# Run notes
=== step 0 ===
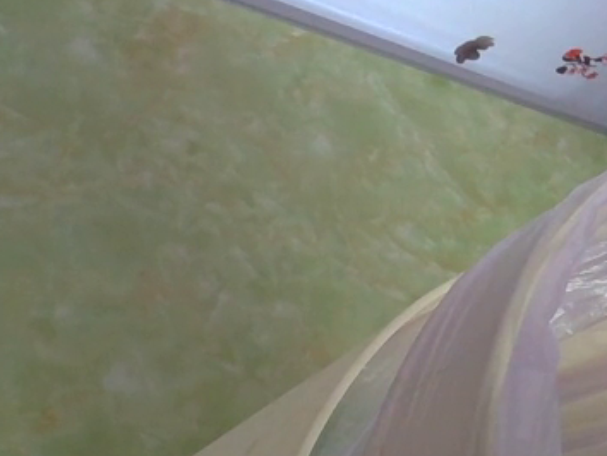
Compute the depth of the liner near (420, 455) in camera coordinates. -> Seen from the camera, the liner near (420, 455) lies at a depth of 89 mm.
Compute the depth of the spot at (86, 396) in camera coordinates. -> From where the picture was taken, the spot at (86, 396) is about 353 mm away.
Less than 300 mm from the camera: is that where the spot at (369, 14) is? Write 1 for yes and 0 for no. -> 0
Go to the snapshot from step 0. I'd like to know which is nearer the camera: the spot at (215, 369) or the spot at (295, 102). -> The nearer to the camera, of the spot at (215, 369) and the spot at (295, 102), is the spot at (215, 369).
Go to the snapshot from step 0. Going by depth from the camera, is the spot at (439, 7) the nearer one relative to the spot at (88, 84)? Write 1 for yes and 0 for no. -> 0
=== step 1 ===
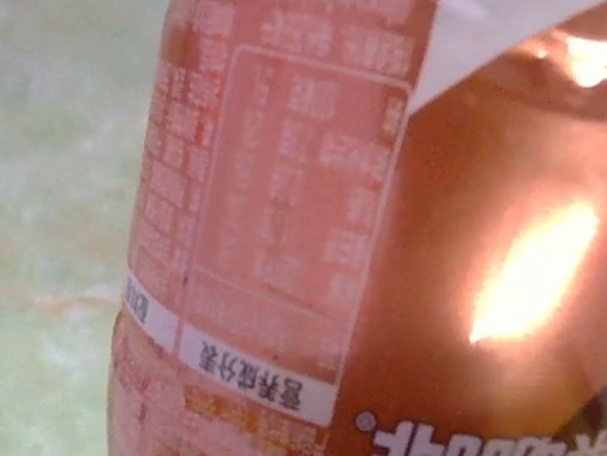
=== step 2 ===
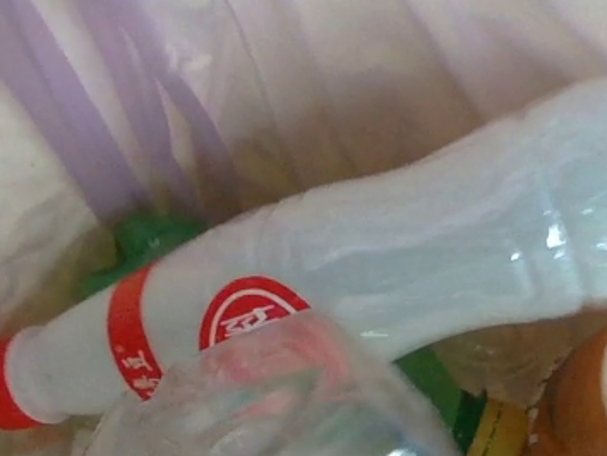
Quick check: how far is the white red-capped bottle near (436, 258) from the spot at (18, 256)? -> A string stretched from the white red-capped bottle near (436, 258) to the spot at (18, 256) would measure 130 mm.
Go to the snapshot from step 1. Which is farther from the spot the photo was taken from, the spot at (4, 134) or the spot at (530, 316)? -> Of the spot at (4, 134) and the spot at (530, 316), the one with the larger depth is the spot at (4, 134).
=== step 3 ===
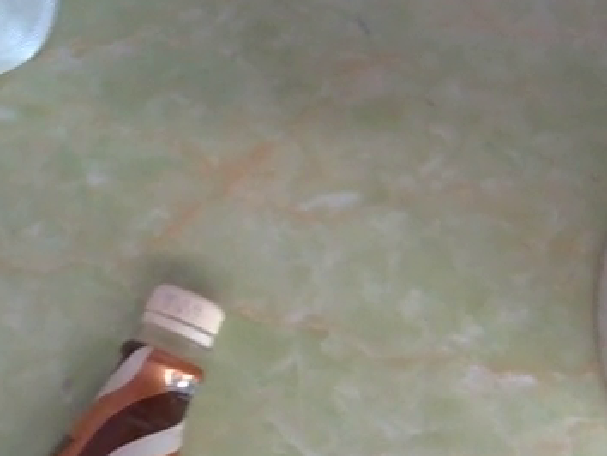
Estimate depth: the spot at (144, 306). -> The camera is separated from the spot at (144, 306) by 310 mm.
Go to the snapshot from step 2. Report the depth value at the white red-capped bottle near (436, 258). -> The white red-capped bottle near (436, 258) lies at roughly 146 mm from the camera.
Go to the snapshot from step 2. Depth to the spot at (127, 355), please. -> The photo places the spot at (127, 355) at a depth of 177 mm.
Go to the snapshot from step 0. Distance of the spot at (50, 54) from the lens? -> The spot at (50, 54) lies at roughly 437 mm from the camera.
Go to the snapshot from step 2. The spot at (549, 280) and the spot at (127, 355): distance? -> A string stretched from the spot at (549, 280) to the spot at (127, 355) would measure 107 mm.
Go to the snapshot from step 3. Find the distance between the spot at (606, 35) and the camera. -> The camera is separated from the spot at (606, 35) by 341 mm.
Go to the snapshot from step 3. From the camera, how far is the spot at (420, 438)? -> From the lens, the spot at (420, 438) is about 309 mm away.
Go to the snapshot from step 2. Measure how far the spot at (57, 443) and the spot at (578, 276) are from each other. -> A straight line from the spot at (57, 443) to the spot at (578, 276) would be 177 mm long.
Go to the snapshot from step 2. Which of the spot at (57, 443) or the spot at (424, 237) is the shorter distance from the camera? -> Of the spot at (57, 443) and the spot at (424, 237), the one in front from the camera's view is the spot at (424, 237).
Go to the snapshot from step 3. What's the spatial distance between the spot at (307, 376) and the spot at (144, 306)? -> Between the spot at (307, 376) and the spot at (144, 306), the distance is 81 mm.
